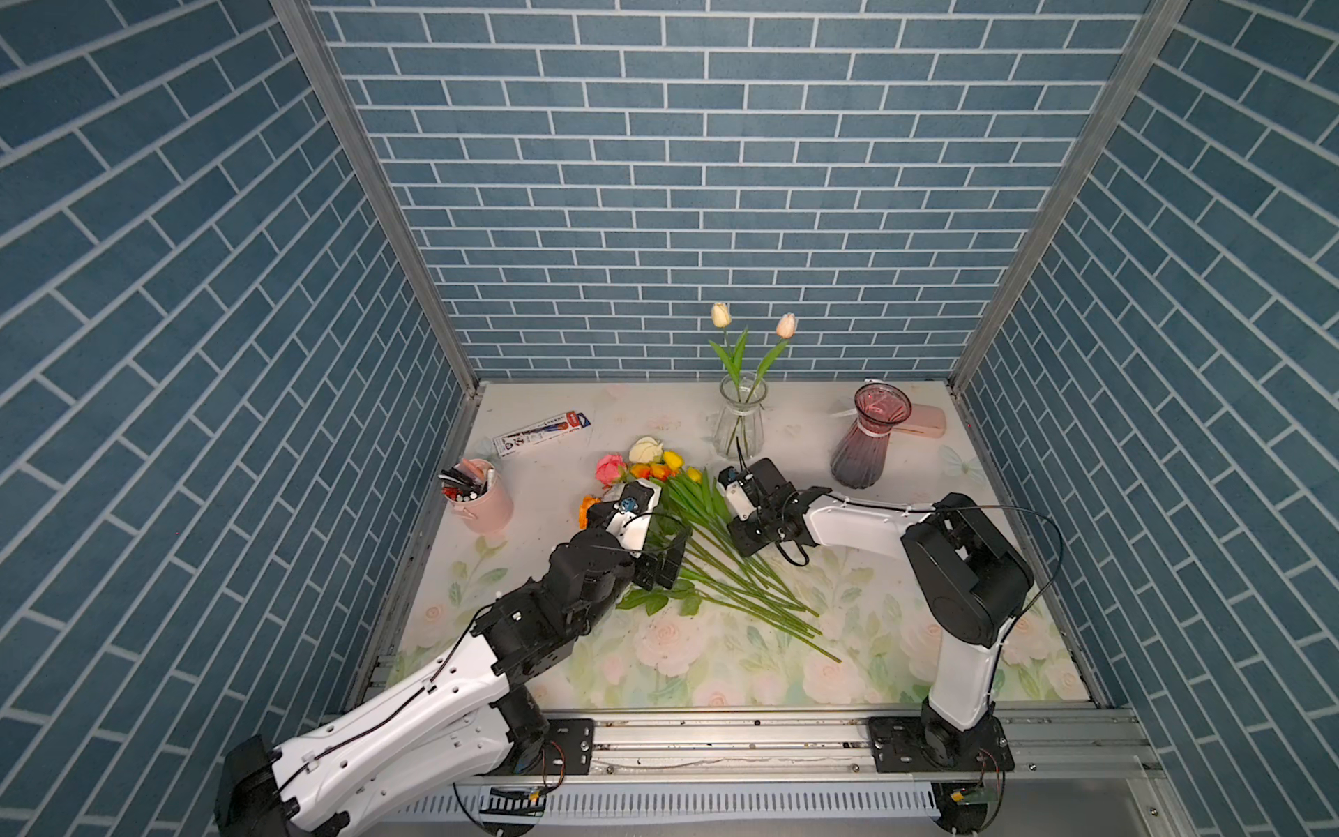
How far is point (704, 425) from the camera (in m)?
1.16
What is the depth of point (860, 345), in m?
1.19
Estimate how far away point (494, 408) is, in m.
1.19
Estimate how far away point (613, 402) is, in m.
1.20
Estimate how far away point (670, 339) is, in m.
1.18
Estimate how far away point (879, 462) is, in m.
1.01
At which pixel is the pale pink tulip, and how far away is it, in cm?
(786, 328), 93.5 cm
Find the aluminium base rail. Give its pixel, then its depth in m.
(565, 762), 0.736 m
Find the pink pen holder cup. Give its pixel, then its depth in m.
(477, 493), 0.896 m
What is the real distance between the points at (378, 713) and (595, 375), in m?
0.90
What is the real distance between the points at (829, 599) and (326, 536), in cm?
81.7
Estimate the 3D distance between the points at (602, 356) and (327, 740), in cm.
89.1
